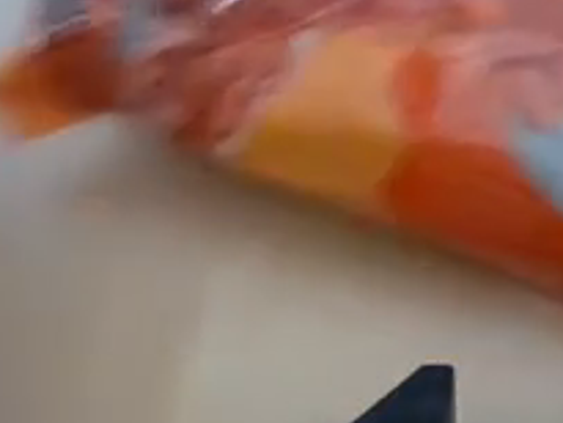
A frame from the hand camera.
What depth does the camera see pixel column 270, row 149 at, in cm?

12.3

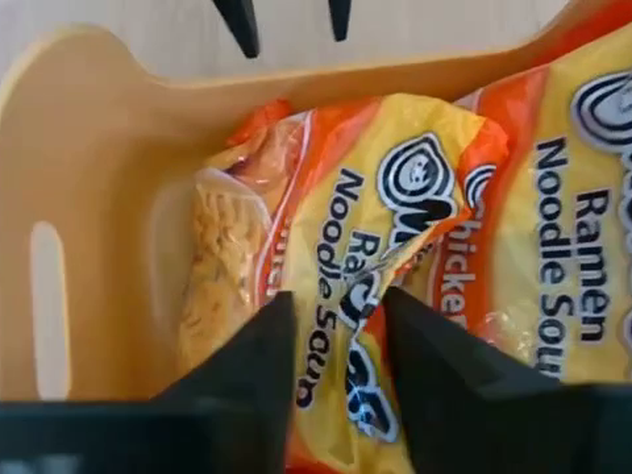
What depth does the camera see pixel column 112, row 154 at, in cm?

14.2

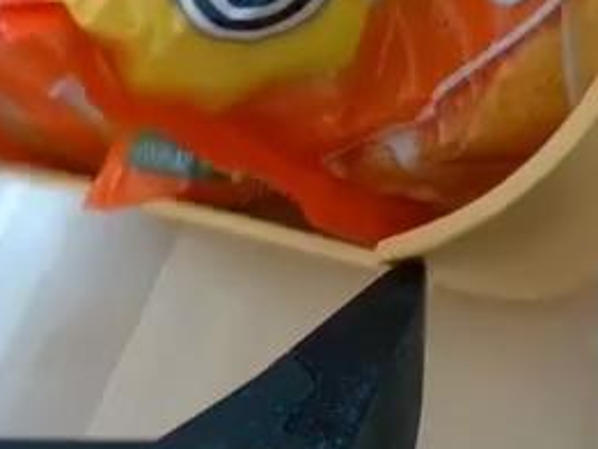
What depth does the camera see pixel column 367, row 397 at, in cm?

6.7

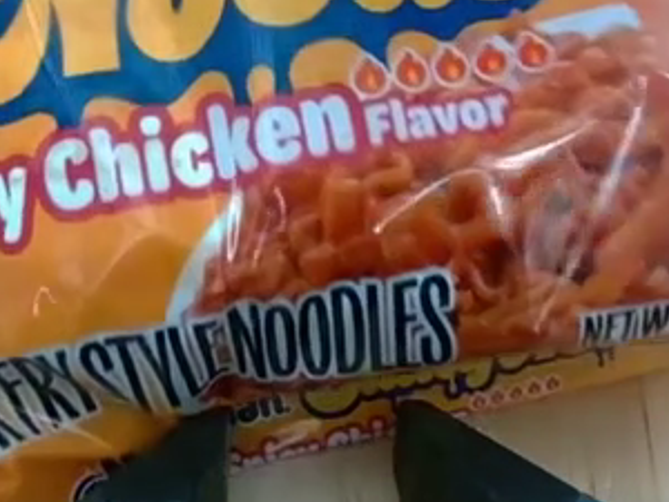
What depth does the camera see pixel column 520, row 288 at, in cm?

8.7

